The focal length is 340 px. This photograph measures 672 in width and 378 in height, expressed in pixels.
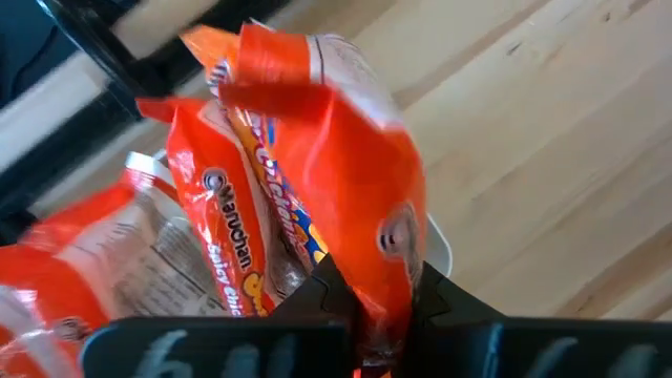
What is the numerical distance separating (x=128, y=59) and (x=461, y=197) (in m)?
0.228

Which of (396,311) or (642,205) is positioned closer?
(396,311)

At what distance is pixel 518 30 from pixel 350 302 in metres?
0.237

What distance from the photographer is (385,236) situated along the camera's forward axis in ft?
0.205

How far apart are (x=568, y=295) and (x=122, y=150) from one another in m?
0.360

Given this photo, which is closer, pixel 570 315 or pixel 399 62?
pixel 399 62

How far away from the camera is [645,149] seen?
265 mm

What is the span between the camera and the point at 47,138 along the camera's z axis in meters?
0.194

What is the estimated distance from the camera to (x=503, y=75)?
0.758 ft

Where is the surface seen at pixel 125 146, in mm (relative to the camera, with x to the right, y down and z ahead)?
(-128, -27, 203)

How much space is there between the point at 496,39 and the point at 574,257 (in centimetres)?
19.1

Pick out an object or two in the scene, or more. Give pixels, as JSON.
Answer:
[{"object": "red-orange packet", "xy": [347, 189]}]

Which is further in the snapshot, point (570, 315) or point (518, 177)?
point (570, 315)

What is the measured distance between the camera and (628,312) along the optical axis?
30.7 cm

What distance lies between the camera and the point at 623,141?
10.22 inches

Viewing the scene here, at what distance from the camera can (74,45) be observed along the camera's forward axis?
0.606ft

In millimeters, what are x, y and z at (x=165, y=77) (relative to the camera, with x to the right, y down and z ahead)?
(-98, -65, 192)

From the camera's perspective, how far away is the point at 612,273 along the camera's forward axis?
11.52 inches
